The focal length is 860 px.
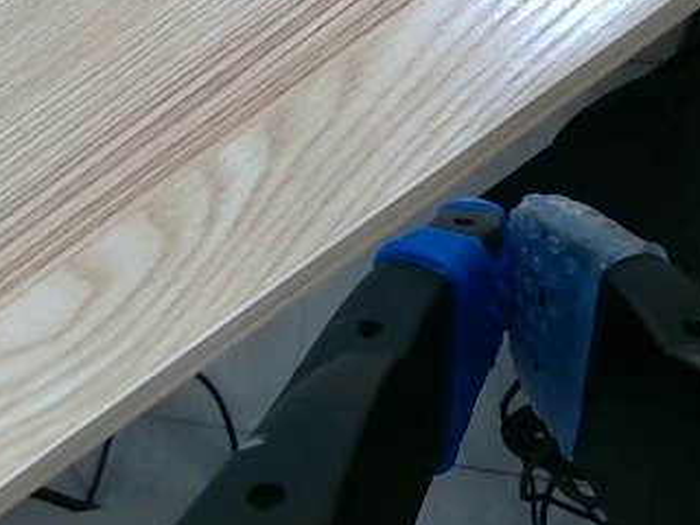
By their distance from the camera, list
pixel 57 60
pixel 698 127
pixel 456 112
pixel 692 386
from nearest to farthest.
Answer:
1. pixel 692 386
2. pixel 456 112
3. pixel 57 60
4. pixel 698 127

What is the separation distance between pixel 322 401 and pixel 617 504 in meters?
0.041

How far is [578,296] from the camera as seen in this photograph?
0.101m

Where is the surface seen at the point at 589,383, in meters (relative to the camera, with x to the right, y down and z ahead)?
(0.029, 0.014, 0.102)

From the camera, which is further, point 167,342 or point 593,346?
point 167,342

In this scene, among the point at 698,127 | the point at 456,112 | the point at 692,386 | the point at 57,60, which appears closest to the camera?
the point at 692,386

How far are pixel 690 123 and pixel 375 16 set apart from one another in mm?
245

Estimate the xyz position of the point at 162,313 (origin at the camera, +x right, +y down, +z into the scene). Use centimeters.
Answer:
(-4.1, 1.1, 19.6)

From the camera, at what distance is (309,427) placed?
76mm

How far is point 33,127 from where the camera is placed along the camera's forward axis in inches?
8.41

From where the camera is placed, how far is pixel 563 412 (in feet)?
0.358

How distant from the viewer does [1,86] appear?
0.219 m

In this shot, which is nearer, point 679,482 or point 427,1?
point 679,482

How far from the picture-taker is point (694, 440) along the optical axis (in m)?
0.080

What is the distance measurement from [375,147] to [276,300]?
4.0cm

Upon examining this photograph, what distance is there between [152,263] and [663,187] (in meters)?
0.267

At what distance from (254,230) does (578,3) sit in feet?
0.288

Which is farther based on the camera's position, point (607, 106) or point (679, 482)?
point (607, 106)

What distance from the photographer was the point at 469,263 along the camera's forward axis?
10.6cm

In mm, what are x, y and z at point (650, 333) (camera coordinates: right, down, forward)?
(31, 7, 86)

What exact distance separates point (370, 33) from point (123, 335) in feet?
0.287

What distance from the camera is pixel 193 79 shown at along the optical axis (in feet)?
0.670

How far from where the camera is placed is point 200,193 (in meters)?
0.199
